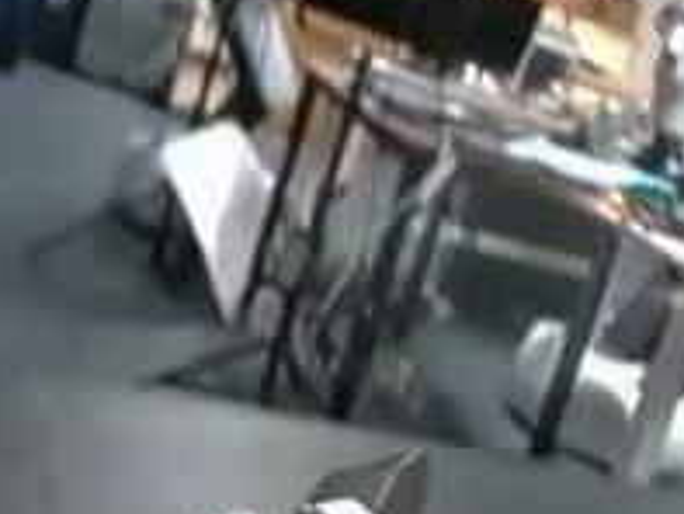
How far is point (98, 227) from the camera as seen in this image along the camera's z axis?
12.568ft

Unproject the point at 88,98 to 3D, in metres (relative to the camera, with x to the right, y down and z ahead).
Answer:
(-1.152, -0.752, 5.735)

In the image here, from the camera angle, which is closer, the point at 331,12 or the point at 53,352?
the point at 331,12

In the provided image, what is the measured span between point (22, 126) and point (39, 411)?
4.420m

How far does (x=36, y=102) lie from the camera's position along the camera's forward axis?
5312 mm

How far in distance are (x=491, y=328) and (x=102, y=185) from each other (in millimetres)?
1475

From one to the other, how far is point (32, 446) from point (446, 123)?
6.926 feet

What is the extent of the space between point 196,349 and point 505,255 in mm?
1451

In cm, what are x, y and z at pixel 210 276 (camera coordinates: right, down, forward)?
(-36.8, 5.3, 355.8)

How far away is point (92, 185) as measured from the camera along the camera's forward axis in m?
4.275

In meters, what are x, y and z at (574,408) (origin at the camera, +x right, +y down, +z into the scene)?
(0.613, 0.398, 2.970)

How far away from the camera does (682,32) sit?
287.6cm

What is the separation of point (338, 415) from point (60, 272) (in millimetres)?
1200

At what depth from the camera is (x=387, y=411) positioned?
291.4cm

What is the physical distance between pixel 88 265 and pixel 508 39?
167.7 centimetres

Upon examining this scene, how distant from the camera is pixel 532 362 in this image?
3181mm

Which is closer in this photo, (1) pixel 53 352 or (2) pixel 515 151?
(2) pixel 515 151

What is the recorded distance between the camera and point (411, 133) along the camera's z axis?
2.334m

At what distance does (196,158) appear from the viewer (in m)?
3.362

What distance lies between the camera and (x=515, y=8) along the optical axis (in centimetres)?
411.8
